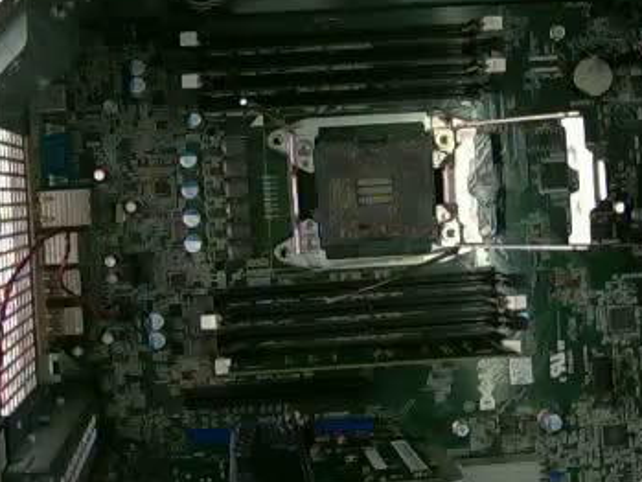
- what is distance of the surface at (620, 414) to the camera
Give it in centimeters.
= 39.7
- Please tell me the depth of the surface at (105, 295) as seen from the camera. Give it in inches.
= 13.9
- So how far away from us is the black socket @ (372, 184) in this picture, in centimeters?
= 36.8
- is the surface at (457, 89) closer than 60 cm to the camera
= yes
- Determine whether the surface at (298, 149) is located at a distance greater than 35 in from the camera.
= no
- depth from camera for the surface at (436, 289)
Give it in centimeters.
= 37.6
